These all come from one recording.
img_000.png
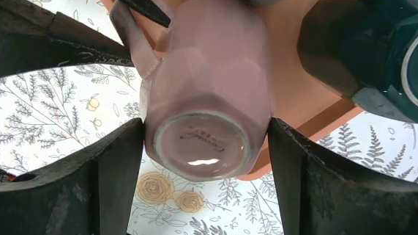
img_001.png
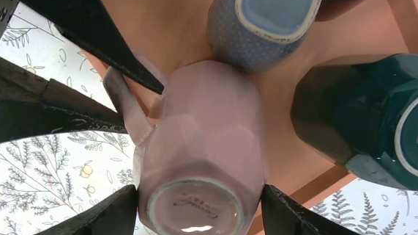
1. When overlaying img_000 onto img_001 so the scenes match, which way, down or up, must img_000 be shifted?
down
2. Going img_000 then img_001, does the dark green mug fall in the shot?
yes
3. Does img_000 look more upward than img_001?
no
